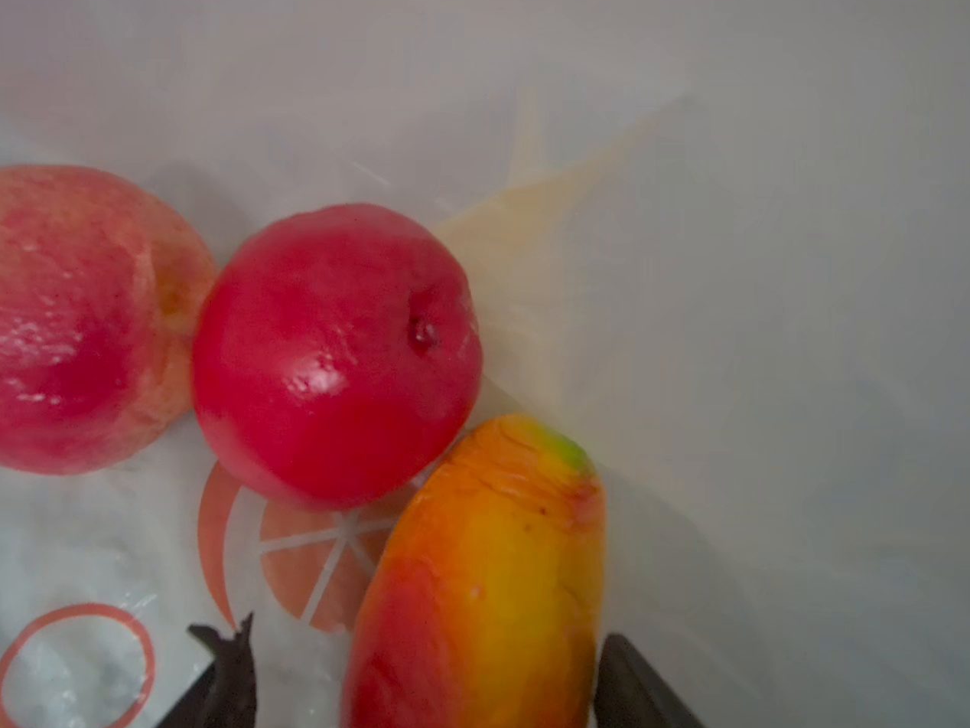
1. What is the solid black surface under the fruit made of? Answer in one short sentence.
The surface under the fruit isn't black; it is whitish with some printed shapes.
2. Would a 2.4 cm slot accommodate the glossy red apple at pixel <333, 357> widthwise? (yes/no)
No.
3. Find the distance between the paler red apple at pixel <39, 319> and the camera. Round it. Use a full sentence.
The distance from the camera to the paler red apple at pixel <39, 319> is 9 cm.
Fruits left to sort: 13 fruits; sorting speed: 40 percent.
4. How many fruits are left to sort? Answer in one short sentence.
There are 13 fruits left to sort.
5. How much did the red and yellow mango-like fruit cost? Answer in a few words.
Can't tell from the photo.
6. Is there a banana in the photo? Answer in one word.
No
